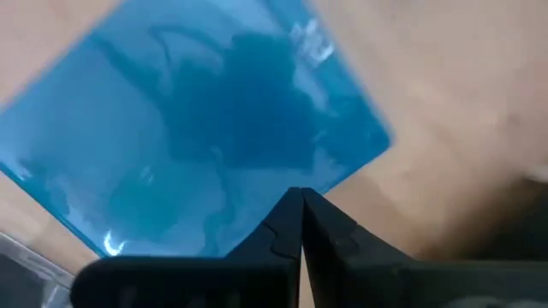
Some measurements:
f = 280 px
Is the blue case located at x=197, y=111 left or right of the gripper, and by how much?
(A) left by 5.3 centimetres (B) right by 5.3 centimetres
A
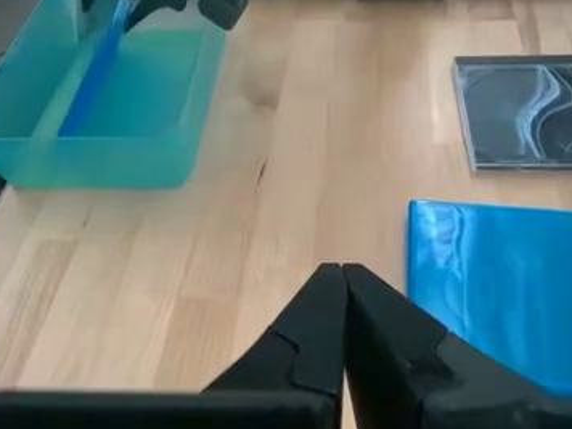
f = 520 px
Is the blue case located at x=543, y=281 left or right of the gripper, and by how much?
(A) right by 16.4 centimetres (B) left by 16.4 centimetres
A
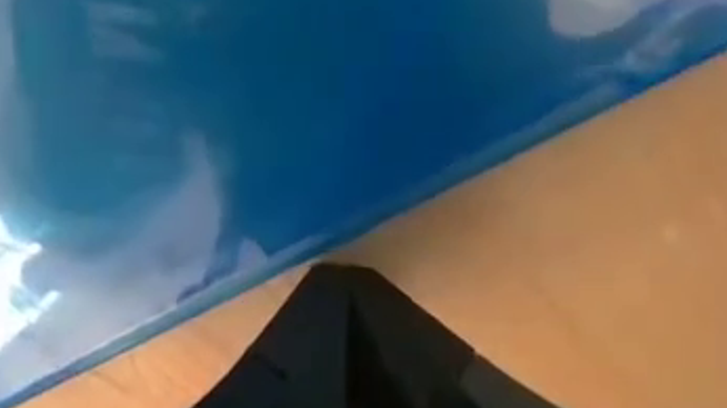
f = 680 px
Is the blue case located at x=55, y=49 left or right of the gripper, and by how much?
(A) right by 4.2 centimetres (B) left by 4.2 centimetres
B
